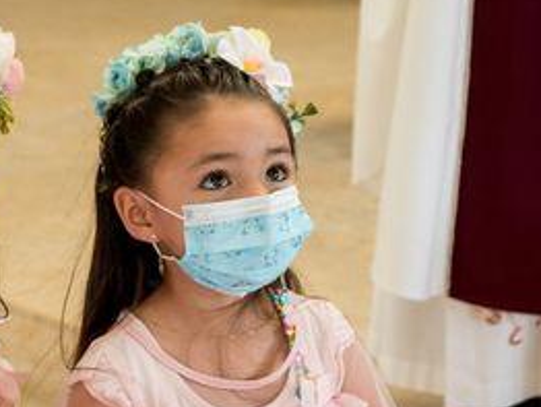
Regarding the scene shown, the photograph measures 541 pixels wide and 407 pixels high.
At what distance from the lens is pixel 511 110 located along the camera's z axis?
3288 mm

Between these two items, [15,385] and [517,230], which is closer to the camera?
[15,385]

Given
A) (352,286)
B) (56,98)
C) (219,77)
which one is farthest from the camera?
(56,98)

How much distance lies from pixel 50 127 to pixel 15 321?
181 centimetres

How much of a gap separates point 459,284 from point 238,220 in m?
1.17

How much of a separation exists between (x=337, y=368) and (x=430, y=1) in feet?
3.36

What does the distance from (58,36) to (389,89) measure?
4109mm

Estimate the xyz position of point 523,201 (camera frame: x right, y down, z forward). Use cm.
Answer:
(45, 0, 333)

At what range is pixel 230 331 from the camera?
2.41m

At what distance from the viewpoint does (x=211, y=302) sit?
7.86 feet

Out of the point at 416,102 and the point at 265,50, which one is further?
the point at 416,102

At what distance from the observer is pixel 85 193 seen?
506 centimetres

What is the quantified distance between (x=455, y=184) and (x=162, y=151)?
1.13m

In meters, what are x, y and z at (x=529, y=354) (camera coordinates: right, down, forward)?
(0.48, 0.28, 3.43)

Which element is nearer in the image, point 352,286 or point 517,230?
point 517,230

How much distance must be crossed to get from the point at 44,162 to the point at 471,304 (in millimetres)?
2407

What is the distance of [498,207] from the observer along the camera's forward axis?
333 centimetres

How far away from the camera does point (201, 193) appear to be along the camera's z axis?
2305 mm

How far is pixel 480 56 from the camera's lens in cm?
329

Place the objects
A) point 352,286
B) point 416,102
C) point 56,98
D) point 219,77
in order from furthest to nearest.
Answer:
point 56,98 → point 352,286 → point 416,102 → point 219,77

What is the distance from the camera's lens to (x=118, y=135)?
2.40 meters

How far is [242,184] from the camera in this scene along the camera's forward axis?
231cm

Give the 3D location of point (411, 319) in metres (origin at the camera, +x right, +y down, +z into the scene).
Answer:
(0.27, 0.22, 3.49)
